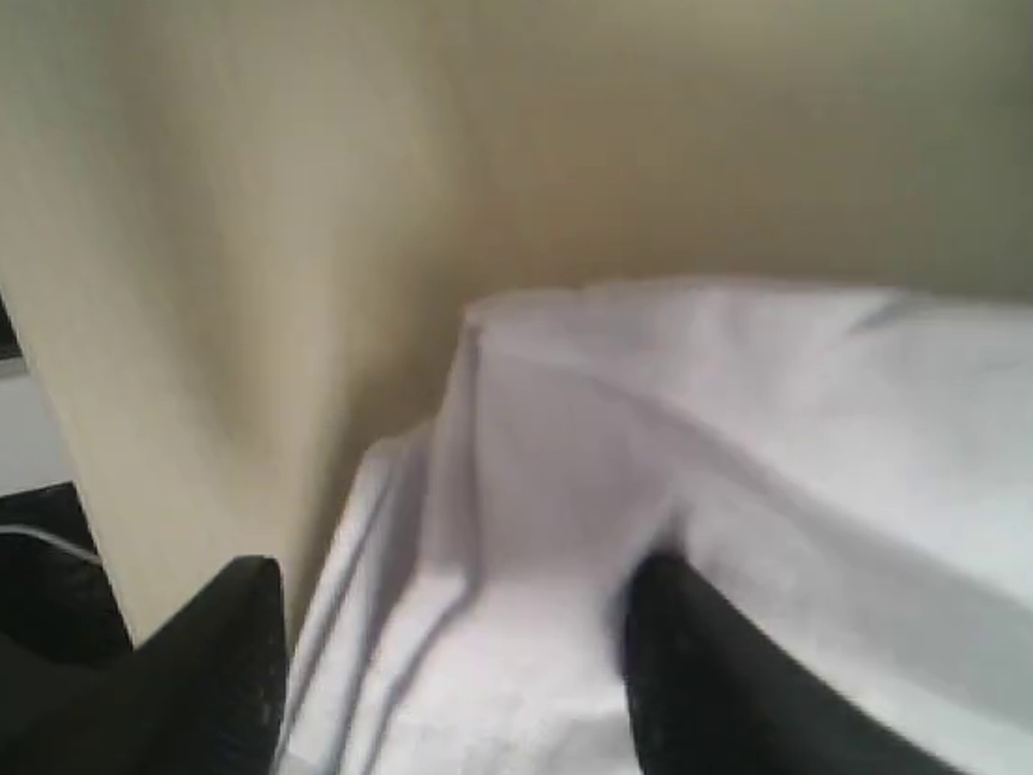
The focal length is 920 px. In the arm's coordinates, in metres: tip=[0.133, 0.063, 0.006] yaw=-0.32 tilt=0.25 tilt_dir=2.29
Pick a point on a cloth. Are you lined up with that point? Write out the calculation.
Cloth: at (841, 450)
Where the gripper would land: (455, 603)
Gap right in the picture ≈ 0.048 m
Gap up in the picture ≈ 0.022 m
Picture right, in the arm's axes = (cos(yaw), sin(yaw)) = (cos(-0.32), sin(-0.32)) = (0.949, -0.315)
Picture up, in the arm's axes = (-sin(yaw), cos(yaw)) = (0.315, 0.949)
Move = gap right · picture right + gap up · picture up = 0.048 · (0.949, -0.315) + 0.022 · (0.315, 0.949) = (0.052, 0.006) m
New position = tip + move = (0.133, 0.063) + (0.052, 0.006) = (0.185, 0.069) m
Length of the move = √(0.052² + 0.006²) = 0.052 m
Lined up (within 0.02 m)? 0.052 ≥ 0.02, so no
